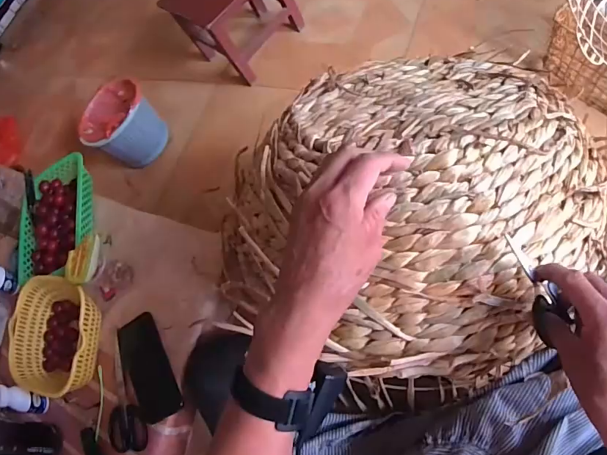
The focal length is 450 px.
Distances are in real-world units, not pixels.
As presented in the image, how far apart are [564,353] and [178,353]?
0.51 metres

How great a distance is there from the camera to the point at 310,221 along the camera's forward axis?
0.34 metres

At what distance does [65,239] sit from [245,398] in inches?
22.94

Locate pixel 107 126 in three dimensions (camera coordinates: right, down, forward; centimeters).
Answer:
(-59.1, -30.0, 123.8)

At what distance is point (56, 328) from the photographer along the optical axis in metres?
0.70

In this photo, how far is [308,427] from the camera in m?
0.38

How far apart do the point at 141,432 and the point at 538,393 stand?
54.4 centimetres

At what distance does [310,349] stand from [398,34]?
117.9 cm

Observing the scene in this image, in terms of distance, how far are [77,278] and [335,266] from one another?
448 mm

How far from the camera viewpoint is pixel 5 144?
1720 mm

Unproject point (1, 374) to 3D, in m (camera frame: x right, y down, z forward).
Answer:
(-0.631, 0.308, 0.748)

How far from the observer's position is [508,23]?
3.598 ft

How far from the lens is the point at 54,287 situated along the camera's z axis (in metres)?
0.72

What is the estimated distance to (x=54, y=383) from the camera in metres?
0.66

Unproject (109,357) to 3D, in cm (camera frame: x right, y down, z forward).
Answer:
(-31.2, 20.9, 65.6)

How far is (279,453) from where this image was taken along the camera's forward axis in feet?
1.09

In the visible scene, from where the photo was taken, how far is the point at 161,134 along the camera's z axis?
131.4 cm
